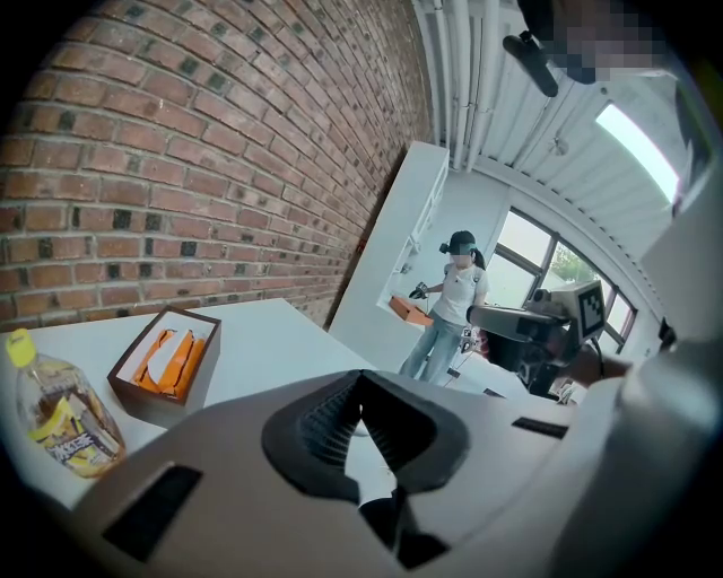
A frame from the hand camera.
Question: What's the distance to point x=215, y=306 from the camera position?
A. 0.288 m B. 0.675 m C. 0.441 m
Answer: C

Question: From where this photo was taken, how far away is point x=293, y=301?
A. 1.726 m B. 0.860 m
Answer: B

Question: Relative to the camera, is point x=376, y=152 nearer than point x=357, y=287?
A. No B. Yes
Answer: B

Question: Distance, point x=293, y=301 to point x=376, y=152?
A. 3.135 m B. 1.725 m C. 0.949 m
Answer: C

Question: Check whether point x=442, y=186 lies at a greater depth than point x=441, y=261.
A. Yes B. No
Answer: B

